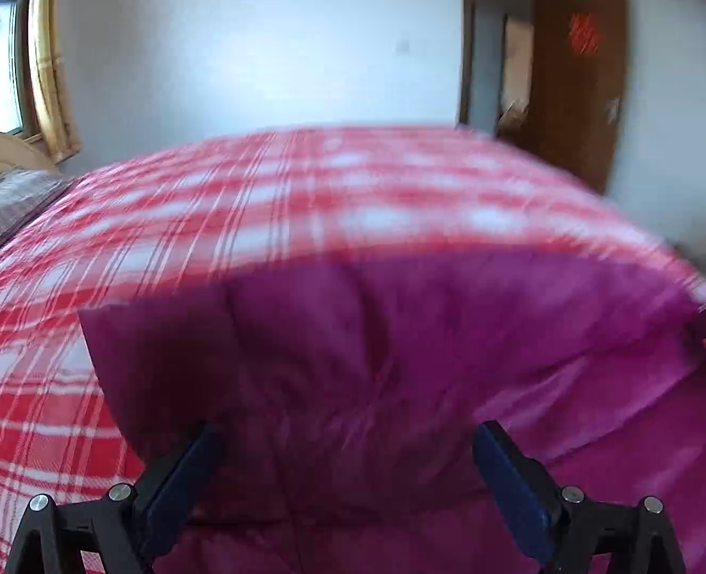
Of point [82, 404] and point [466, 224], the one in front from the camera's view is point [82, 404].
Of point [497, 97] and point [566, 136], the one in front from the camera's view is point [566, 136].
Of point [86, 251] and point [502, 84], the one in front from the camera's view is point [86, 251].
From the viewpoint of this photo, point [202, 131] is 1.83 meters away.
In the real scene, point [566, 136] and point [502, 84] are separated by 2.10 meters, point to point.
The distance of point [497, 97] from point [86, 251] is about 4.51 meters.
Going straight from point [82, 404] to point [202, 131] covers 2.12 meters.
